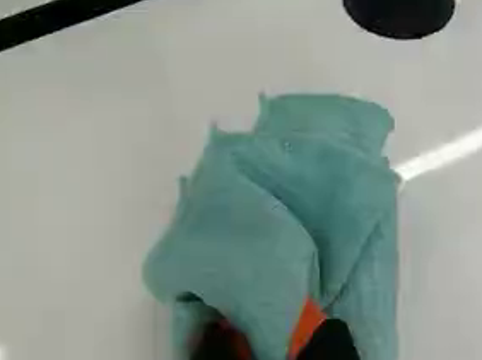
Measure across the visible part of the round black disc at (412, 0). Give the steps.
Actual size ≈ 9.0 cm
Opposite edges: (344, 0), (453, 0)
Size in the image = 453 - 344 = 109 px
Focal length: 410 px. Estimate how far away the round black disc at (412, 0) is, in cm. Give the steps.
Depth = focal length × actual size / size in the image = 410 × 9.0 / 109 = 33.9 cm
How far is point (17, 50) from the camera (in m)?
0.316
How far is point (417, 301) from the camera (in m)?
0.243
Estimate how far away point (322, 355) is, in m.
0.127
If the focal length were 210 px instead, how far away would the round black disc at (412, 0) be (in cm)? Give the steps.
Depth = focal length × actual size / size in the image = 210 × 9.0 / 109 = 17.3 cm
